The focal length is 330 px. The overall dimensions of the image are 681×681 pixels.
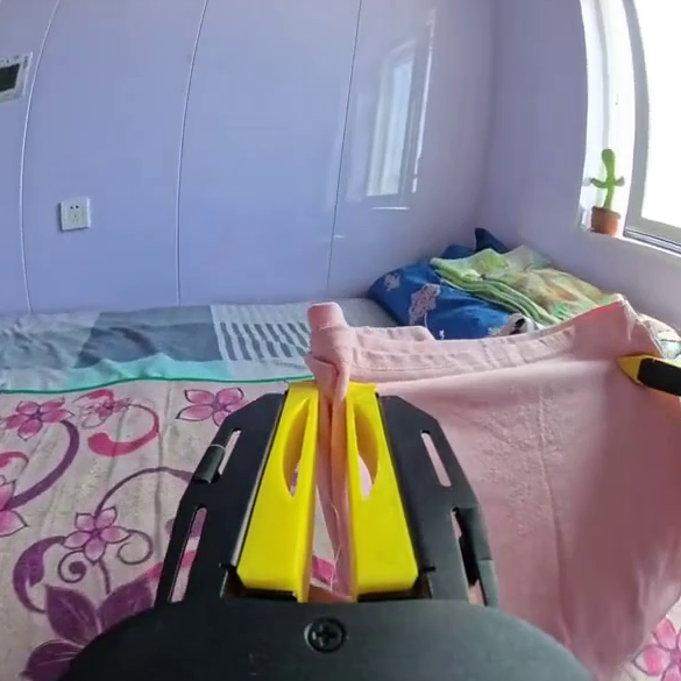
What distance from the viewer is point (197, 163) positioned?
101.8 cm

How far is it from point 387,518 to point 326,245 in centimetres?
132.3

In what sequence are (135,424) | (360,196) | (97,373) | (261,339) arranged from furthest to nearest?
(360,196) > (261,339) > (97,373) > (135,424)

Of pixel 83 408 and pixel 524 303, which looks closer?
pixel 83 408

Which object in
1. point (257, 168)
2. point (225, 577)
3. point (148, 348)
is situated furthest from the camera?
point (257, 168)

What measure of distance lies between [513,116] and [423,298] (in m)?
1.15

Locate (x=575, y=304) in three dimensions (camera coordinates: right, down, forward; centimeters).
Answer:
(67.5, -12.2, 80.4)

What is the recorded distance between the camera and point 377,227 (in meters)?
1.38

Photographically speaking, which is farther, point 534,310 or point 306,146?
point 306,146

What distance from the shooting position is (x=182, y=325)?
0.92 meters

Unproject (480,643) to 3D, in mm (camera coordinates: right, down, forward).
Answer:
(25, 50, 37)

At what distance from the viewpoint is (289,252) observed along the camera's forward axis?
1266 mm

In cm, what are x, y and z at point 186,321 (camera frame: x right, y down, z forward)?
(-47.7, -6.7, 95.5)

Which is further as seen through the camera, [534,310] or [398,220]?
[398,220]

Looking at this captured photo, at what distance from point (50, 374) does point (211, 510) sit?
0.81 metres

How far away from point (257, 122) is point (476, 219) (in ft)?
3.68

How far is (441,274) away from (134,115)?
122.0 cm

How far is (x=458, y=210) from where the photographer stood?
1.50 m

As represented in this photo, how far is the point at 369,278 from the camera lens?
144.0 cm

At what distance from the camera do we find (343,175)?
124.6 centimetres

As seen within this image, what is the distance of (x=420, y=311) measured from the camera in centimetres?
103.7

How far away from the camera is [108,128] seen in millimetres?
837

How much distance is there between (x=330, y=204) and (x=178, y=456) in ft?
3.70
